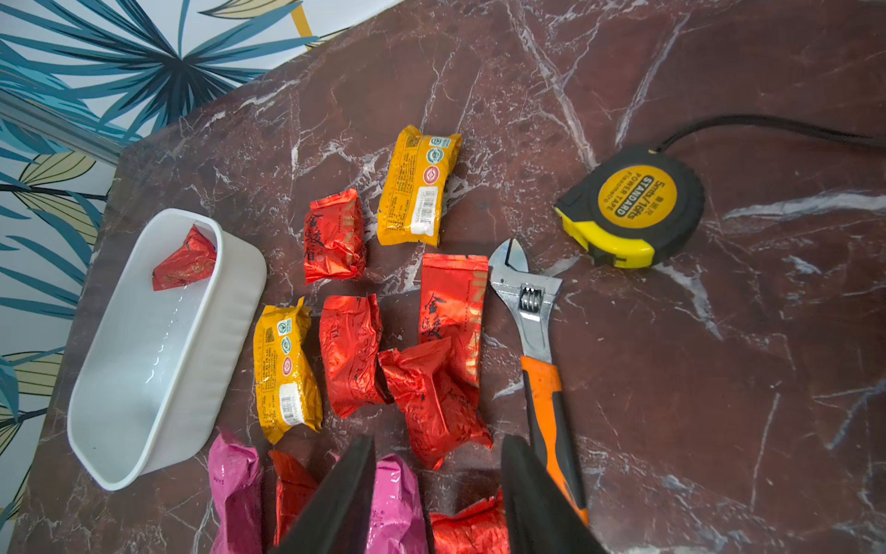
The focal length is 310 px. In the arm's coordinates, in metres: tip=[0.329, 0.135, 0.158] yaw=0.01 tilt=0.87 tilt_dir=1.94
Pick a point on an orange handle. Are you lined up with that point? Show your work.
Orange handle: at (549, 428)
Going straight down, the gripper lands at: (514, 416)
Error right in the picture ≈ 0.024 m
Error up in the picture ≈ -0.005 m
Picture right, in the arm's axes = (cos(yaw), sin(yaw)) = (cos(0.01), sin(0.01)) = (1.000, 0.010)
Picture up, in the arm's axes = (-sin(yaw), cos(yaw)) = (-0.010, 1.000)
Move = error right × picture right + error up × picture up = 0.024 × (1.000, 0.010) + (-0.005) × (-0.010, 1.000) = (0.024, -0.005) m
New position = tip + move = (0.329, 0.135) + (0.024, -0.005) = (0.353, 0.130) m
Distance to move = √(0.024² + (-0.005)²) = 0.025 m
Lined up (within 0.02 m)? 0.025 ≥ 0.02, so no
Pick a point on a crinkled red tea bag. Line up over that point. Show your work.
Crinkled red tea bag: at (453, 273)
Going straight down, the gripper lands at: (514, 416)
Error right in the picture ≈ -0.036 m
Error up in the picture ≈ 0.096 m
Picture right, in the arm's axes = (cos(yaw), sin(yaw)) = (cos(0.01), sin(0.01)) = (1.000, 0.010)
Picture up, in the arm's axes = (-sin(yaw), cos(yaw)) = (-0.010, 1.000)
Move = error right × picture right + error up × picture up = -0.036 × (1.000, 0.010) + 0.096 × (-0.010, 1.000) = (-0.037, 0.096) m
New position = tip + move = (0.329, 0.135) + (-0.037, 0.096) = (0.292, 0.231) m
Distance to move = √((-0.037)² + 0.096²) = 0.103 m
Lined up before moving (within 0.02 m)? 0.103 ≥ 0.02, so no
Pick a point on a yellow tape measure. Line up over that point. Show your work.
Yellow tape measure: at (632, 212)
Going straight down, the gripper lands at: (514, 416)
Error right in the picture ≈ 0.086 m
Error up in the picture ≈ 0.114 m
Picture right, in the arm's axes = (cos(yaw), sin(yaw)) = (cos(0.01), sin(0.01)) = (1.000, 0.010)
Picture up, in the arm's axes = (-sin(yaw), cos(yaw)) = (-0.010, 1.000)
Move = error right × picture right + error up × picture up = 0.086 × (1.000, 0.010) + 0.114 × (-0.010, 1.000) = (0.085, 0.115) m
New position = tip + move = (0.329, 0.135) + (0.085, 0.115) = (0.414, 0.250) m
Distance to move = √(0.085² + 0.115²) = 0.143 m
Lined up before moving (within 0.02 m)? 0.143 ≥ 0.02, so no
